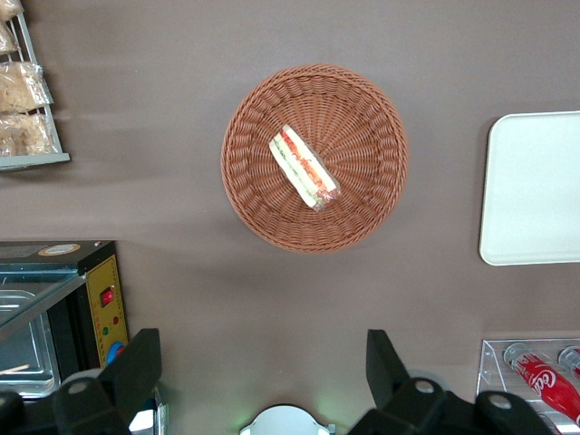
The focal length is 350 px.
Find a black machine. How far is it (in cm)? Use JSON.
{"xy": [82, 299], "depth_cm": 53.8}
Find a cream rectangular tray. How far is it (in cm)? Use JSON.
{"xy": [535, 190], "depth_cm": 61.3}
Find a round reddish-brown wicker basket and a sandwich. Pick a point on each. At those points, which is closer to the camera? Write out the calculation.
Round reddish-brown wicker basket: pixel (254, 190), depth ≈ 60.5 cm
Sandwich: pixel (304, 168), depth ≈ 51.5 cm
Comparison: 51.5 < 60.5
Closer to the camera: sandwich
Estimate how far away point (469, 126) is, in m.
0.589
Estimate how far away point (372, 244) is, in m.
0.641
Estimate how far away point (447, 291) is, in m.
0.662
